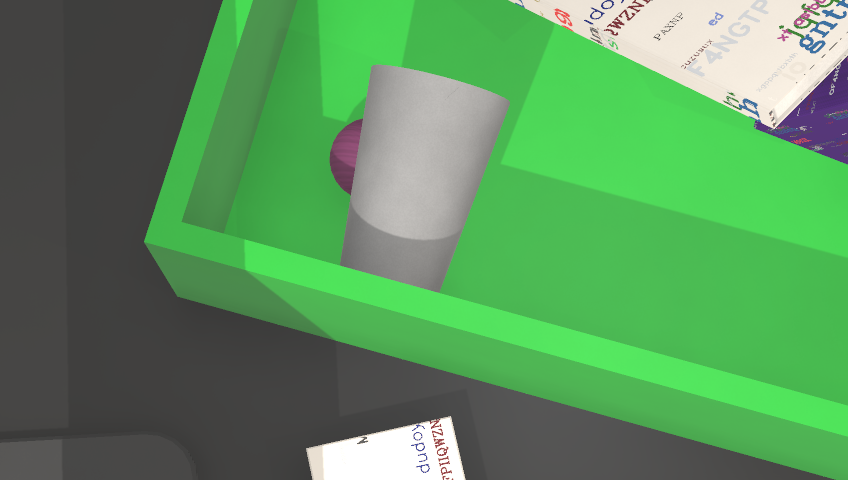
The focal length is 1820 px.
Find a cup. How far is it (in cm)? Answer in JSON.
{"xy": [417, 173], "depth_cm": 86.3}
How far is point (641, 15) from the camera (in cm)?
85.6
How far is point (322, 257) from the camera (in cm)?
94.9
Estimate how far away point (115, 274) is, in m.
0.949
